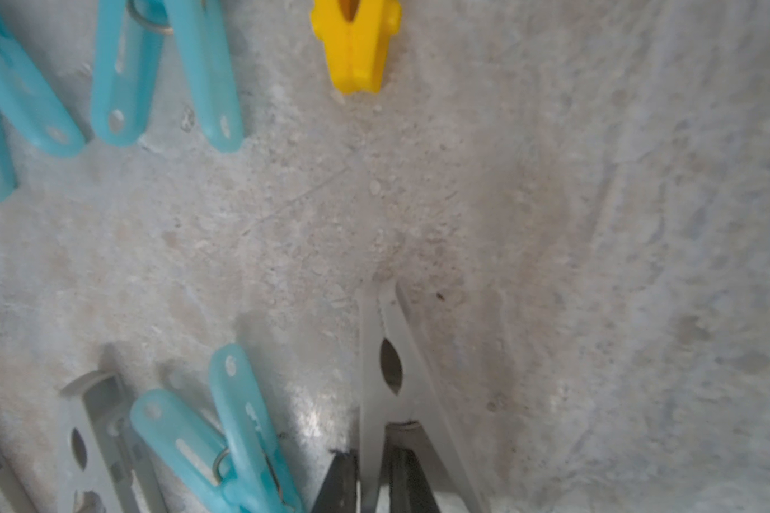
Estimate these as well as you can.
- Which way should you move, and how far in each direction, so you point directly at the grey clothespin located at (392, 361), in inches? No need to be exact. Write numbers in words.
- zero inches to the right, one inch up
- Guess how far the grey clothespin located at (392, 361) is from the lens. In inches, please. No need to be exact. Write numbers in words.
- three inches
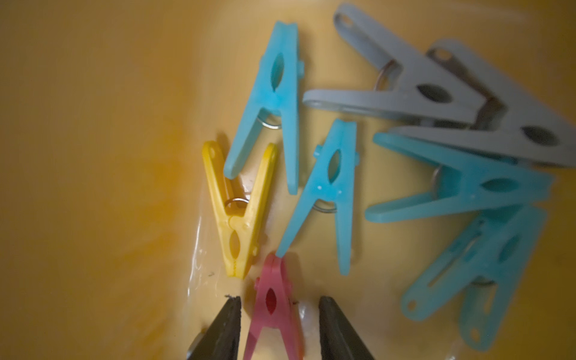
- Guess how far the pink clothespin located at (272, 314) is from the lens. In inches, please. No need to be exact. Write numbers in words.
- four inches
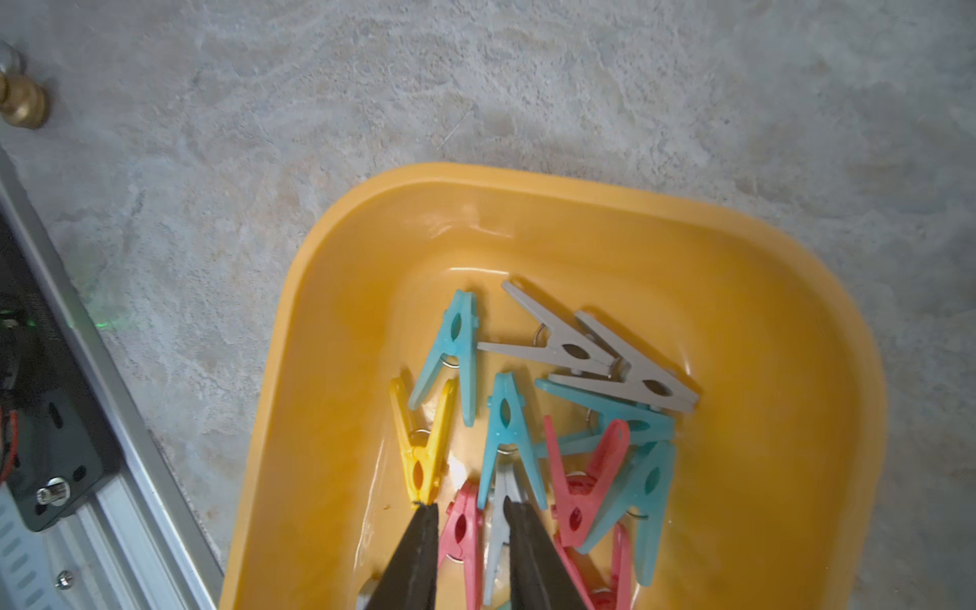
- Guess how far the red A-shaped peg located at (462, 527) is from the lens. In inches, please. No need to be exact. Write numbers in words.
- six inches
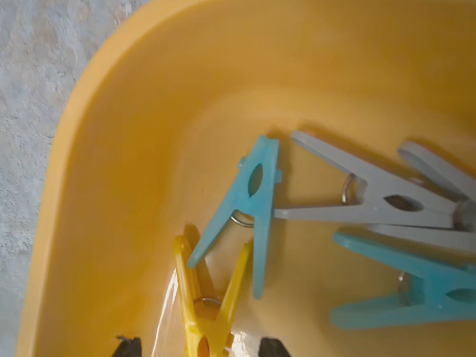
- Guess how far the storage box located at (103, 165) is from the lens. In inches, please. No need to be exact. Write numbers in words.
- four inches
